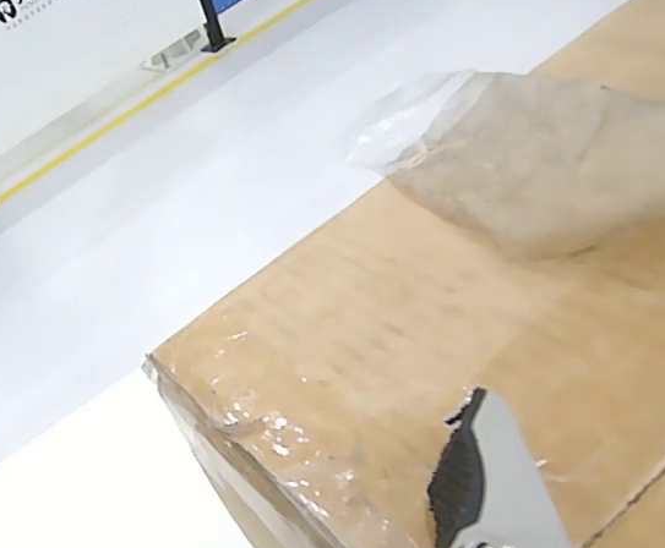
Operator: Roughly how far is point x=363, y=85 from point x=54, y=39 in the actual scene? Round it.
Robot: 132 centimetres
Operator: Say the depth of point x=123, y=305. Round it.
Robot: 160 centimetres
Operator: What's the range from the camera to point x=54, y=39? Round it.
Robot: 245 centimetres
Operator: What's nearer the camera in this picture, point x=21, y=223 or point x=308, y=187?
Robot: point x=308, y=187
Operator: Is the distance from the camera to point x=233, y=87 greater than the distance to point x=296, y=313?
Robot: yes
